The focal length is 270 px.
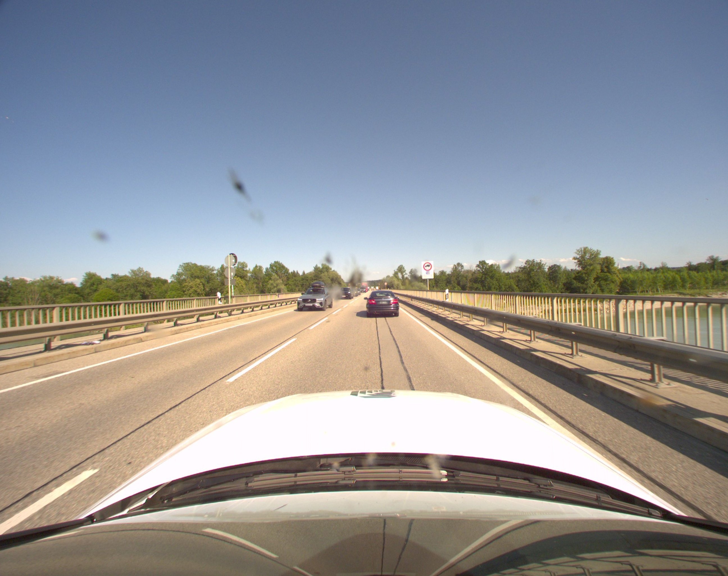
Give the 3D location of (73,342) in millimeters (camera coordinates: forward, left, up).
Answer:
(7406, 8041, -1493)

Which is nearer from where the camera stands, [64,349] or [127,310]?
[64,349]

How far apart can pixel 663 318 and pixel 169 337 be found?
12.3m

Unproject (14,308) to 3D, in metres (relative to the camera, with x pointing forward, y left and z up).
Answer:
(6.55, 8.53, -0.52)

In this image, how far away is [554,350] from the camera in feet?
18.1

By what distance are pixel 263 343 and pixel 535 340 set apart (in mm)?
7098

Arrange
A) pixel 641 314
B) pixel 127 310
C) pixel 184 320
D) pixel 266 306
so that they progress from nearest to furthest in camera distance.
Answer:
pixel 641 314 → pixel 127 310 → pixel 184 320 → pixel 266 306

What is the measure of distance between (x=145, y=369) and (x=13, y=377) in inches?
83.6

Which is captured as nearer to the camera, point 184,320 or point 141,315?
point 141,315

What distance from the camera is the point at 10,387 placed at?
4.43 m

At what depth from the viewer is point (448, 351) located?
6426 mm

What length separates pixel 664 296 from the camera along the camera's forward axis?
14.8 feet

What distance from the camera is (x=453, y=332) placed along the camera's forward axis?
9.10 metres

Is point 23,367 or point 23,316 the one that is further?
point 23,316

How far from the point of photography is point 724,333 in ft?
12.4

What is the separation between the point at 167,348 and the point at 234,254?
11014 millimetres

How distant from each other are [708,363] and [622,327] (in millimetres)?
3008

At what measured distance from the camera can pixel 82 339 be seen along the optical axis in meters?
7.73

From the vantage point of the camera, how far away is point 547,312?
7.60 meters

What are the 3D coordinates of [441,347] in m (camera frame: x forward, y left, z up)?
(6.86, -1.83, -1.52)

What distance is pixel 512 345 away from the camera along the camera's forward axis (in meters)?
6.24

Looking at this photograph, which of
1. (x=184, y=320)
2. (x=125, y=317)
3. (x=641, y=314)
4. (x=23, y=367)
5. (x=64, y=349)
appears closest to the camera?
(x=641, y=314)

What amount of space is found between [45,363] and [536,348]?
10316 millimetres
